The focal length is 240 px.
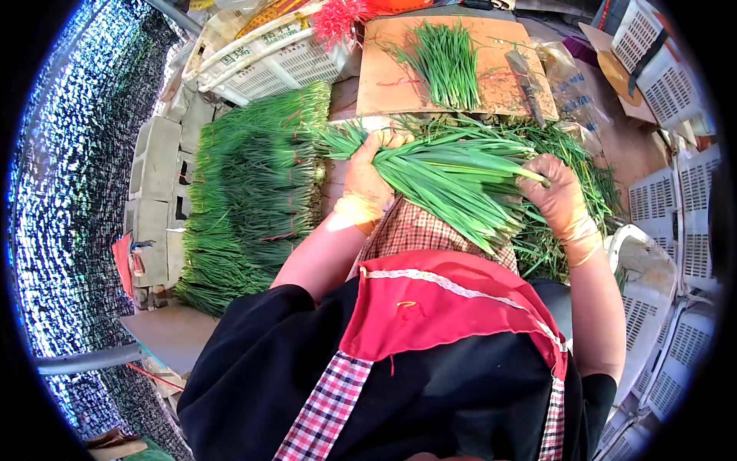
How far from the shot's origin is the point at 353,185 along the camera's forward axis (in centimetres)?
32.4

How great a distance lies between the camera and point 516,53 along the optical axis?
17.98 inches

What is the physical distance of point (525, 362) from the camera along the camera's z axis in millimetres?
152

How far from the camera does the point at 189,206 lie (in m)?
0.969

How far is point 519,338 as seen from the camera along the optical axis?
0.560ft

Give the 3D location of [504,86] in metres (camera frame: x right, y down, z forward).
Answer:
(0.361, -0.364, 0.473)

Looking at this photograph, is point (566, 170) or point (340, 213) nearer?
point (566, 170)

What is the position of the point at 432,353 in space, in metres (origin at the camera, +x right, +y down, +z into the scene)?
(0.047, 0.095, 0.150)

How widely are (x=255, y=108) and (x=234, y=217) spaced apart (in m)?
0.494

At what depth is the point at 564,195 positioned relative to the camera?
0.199 m

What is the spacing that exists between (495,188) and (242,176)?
3.027 ft

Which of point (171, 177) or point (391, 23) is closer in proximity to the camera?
point (391, 23)

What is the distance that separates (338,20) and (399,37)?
8.37 inches

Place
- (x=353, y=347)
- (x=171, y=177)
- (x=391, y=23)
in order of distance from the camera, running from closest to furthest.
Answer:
(x=353, y=347) < (x=391, y=23) < (x=171, y=177)

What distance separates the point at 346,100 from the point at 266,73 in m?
0.347

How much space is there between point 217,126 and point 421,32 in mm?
1021

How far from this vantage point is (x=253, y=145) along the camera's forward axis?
857mm

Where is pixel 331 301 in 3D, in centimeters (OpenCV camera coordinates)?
(-3.3, 6.9, 19.9)

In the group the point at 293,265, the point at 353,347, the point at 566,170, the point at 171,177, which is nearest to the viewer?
the point at 353,347

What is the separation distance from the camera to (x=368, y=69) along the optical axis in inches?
23.10

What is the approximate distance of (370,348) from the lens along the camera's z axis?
5.79 inches

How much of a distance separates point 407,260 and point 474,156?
157 mm

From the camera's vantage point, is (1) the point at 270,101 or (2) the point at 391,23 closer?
(2) the point at 391,23
